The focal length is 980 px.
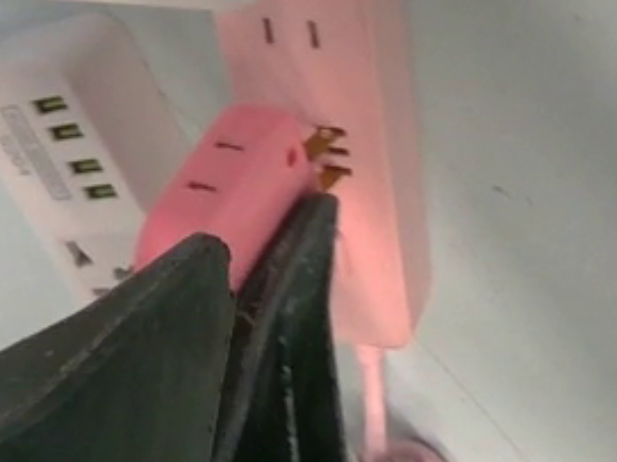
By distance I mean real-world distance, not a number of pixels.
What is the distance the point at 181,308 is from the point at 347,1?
0.431ft

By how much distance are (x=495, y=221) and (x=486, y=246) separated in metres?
0.011

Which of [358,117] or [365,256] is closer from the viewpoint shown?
[358,117]

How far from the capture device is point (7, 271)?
1.348 ft

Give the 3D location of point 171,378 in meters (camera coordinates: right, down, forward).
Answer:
(-0.015, 0.016, 0.115)

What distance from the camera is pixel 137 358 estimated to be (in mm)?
103

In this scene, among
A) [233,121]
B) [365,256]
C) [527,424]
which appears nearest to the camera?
[233,121]

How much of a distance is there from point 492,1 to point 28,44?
14.2 centimetres

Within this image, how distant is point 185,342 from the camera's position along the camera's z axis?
0.121 metres

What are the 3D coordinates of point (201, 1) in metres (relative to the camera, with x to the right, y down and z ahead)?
(-0.019, -0.041, 0.176)

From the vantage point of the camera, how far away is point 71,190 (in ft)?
1.031

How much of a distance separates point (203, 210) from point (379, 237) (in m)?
0.074

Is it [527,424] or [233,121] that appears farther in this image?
[527,424]

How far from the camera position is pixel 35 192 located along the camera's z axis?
322 millimetres

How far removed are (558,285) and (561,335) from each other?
2.2 cm

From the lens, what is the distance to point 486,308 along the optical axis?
0.317 meters

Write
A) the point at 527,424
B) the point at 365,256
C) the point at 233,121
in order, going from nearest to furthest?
the point at 233,121, the point at 365,256, the point at 527,424

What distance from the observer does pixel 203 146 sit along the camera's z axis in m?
0.237

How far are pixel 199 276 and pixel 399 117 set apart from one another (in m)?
0.145

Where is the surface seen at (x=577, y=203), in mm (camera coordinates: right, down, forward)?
(78, -8, 276)

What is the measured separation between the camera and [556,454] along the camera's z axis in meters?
0.348

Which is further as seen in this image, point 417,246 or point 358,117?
point 417,246

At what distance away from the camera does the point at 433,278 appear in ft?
1.043
